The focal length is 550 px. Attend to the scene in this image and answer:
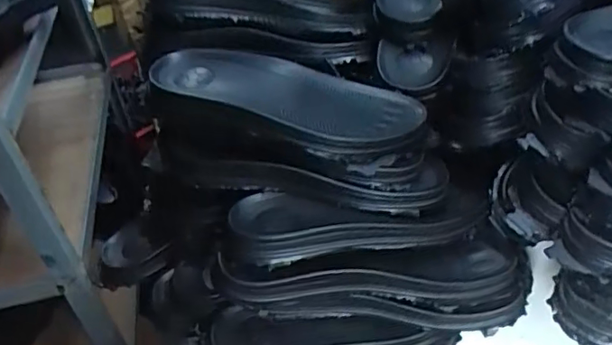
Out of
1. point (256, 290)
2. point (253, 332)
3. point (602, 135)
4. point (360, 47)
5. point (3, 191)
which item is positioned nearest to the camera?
point (602, 135)

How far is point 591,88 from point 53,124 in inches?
44.66

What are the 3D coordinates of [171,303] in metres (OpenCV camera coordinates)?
(-0.123, 0.119, 0.497)

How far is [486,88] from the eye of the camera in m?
0.445

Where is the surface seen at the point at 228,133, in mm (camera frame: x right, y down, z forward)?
(-62, -32, 440)

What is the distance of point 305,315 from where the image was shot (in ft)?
1.449

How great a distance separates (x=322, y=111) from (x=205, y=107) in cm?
9.4

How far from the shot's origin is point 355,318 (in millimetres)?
446

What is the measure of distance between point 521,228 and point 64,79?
1.308m

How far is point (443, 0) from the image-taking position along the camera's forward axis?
476 millimetres

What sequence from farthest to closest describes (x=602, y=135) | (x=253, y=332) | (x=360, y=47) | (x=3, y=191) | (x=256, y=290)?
(x=3, y=191), (x=360, y=47), (x=253, y=332), (x=256, y=290), (x=602, y=135)

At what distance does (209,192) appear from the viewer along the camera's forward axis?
0.466 m

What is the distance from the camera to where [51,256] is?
2.307ft

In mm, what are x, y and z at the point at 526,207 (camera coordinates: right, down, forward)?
(171, 27, 423)

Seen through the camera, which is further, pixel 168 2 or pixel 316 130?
pixel 168 2

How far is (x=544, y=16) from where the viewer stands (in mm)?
430

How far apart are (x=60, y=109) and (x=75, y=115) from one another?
0.059 meters

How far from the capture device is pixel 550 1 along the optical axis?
42.2cm

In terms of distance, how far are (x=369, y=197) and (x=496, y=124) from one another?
0.396ft

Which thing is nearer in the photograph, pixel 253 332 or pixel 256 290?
pixel 256 290

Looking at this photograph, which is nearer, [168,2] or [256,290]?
[256,290]

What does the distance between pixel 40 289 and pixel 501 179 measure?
0.620 meters

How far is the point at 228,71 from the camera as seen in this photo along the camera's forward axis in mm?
462
